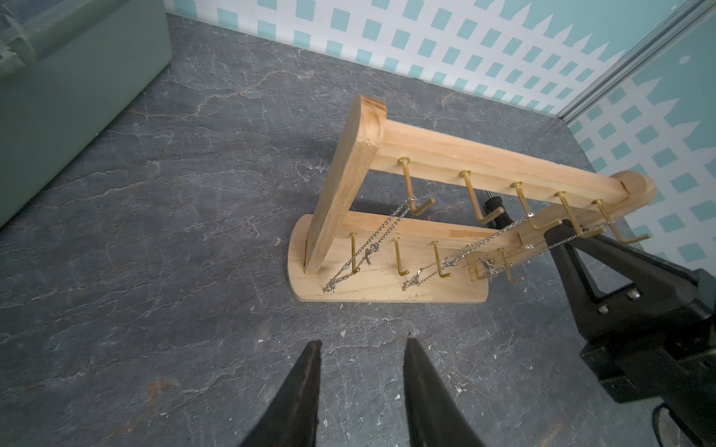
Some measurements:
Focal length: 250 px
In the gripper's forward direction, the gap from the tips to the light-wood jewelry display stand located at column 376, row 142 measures 5.7 centimeters.
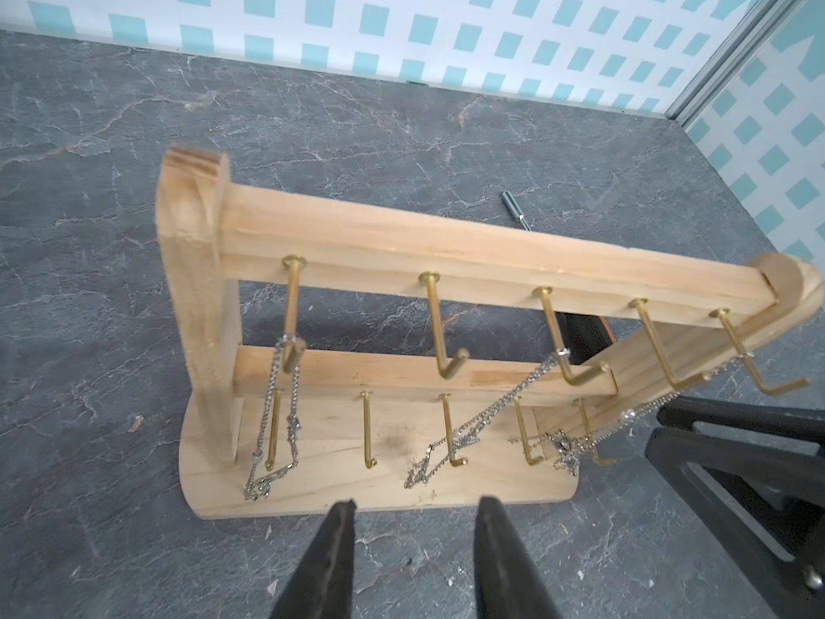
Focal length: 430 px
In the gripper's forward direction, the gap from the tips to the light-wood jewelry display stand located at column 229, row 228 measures 4.2 centimeters.
